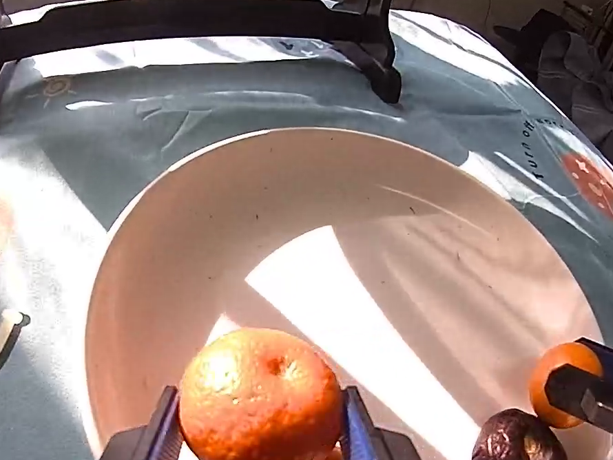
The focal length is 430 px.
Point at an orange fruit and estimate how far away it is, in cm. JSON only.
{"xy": [260, 402], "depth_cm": 9.8}
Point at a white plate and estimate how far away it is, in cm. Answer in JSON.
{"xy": [356, 244], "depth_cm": 22.2}
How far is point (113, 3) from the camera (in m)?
0.271
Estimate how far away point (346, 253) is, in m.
0.218
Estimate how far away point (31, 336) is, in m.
0.170
